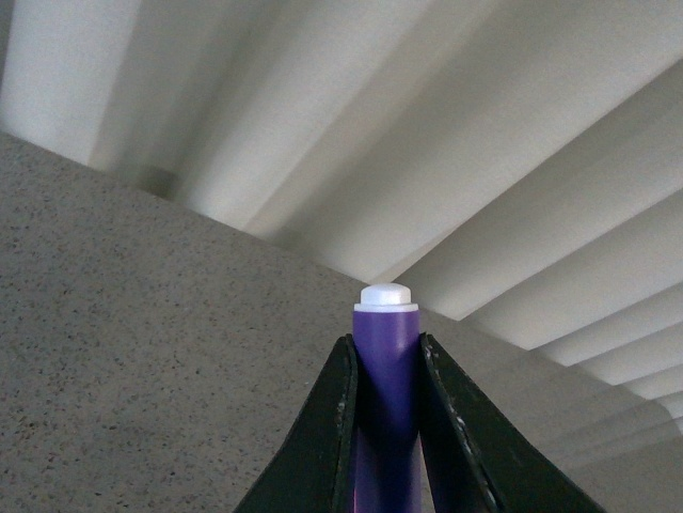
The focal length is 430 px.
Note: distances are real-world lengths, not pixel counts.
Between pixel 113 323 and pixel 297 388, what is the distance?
5.73 inches

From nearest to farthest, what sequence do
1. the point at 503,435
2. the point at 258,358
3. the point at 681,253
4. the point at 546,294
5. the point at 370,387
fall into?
the point at 503,435, the point at 370,387, the point at 258,358, the point at 681,253, the point at 546,294

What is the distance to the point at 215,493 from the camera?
0.258 metres

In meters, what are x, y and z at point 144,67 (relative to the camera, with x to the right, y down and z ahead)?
(-0.135, -0.133, 0.290)

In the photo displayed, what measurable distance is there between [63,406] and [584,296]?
0.576 metres

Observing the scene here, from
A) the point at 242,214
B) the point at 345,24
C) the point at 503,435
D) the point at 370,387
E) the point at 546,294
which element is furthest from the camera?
the point at 546,294

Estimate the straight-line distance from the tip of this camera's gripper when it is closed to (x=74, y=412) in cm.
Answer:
21.8

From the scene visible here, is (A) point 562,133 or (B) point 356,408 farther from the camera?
(A) point 562,133

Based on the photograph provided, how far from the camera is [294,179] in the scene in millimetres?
369

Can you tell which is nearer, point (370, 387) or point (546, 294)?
point (370, 387)

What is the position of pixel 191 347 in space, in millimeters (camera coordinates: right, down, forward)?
(-108, 61, 306)

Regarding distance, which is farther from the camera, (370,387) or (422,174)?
(422,174)

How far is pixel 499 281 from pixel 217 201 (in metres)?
0.336

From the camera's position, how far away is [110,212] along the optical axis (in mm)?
330

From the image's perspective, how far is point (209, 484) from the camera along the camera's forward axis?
0.851 ft

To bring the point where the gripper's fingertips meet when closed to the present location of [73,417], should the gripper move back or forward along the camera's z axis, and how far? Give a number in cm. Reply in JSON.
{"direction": "forward", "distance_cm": 13.3}

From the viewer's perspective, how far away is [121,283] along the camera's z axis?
300mm

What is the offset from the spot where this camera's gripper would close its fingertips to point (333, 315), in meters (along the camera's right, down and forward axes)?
(-0.017, 0.032, 0.323)

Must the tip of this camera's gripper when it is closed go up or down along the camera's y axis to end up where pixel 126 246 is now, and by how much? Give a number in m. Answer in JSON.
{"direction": "up", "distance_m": 0.034}

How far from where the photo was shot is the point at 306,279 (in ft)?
1.419

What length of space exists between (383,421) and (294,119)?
0.279 m

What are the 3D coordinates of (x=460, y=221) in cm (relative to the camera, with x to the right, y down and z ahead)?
(11.5, -3.9, 41.1)

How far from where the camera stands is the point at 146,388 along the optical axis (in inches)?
10.60

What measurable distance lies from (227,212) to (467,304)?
319 mm

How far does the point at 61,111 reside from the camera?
0.304m

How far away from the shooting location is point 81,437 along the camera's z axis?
232 mm

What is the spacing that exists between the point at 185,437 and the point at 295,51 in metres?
0.270
